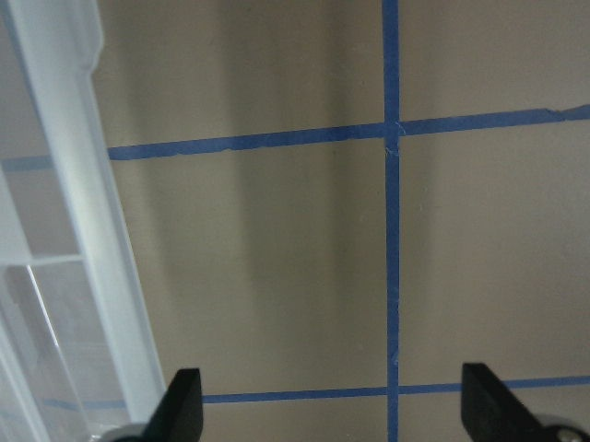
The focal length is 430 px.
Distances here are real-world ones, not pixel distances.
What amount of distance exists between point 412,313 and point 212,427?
22.6 cm

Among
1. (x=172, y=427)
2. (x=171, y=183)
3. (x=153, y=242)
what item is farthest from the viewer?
(x=153, y=242)

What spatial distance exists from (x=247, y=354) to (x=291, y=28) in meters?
0.267

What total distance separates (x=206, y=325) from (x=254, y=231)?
100 mm

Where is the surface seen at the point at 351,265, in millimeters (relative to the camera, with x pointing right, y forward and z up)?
(43, 339, -35)

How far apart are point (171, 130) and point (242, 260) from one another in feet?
0.367

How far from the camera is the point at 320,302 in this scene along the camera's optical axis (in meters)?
0.353

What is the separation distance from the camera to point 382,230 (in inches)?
12.81

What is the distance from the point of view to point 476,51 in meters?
0.272

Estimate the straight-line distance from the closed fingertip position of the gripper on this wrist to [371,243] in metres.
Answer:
0.180

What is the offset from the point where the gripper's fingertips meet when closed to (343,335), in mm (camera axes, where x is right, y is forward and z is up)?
(28, 206, -40)

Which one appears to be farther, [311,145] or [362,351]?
[362,351]

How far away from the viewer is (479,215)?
318mm

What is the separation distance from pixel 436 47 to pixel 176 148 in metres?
0.186

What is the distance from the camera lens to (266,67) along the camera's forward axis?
28.0cm

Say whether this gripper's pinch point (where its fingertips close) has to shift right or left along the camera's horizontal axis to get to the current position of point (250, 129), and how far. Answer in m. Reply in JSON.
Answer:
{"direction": "left", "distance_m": 0.044}

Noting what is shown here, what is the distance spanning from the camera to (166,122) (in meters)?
0.297

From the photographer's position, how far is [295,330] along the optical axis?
0.366m

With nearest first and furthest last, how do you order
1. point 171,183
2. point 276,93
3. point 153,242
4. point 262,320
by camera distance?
point 276,93
point 171,183
point 153,242
point 262,320

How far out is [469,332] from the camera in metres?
0.362

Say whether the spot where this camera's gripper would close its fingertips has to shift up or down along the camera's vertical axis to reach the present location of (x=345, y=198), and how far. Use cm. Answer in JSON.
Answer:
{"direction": "up", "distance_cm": 7.4}

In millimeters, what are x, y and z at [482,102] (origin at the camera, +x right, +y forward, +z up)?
(123, 285, 79)

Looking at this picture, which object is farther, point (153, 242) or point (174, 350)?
point (174, 350)

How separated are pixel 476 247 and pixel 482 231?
14 millimetres

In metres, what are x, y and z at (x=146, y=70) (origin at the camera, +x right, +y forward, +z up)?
(-0.100, 0.283, 0.100)

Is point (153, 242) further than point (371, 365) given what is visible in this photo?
No

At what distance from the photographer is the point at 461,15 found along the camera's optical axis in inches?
10.38
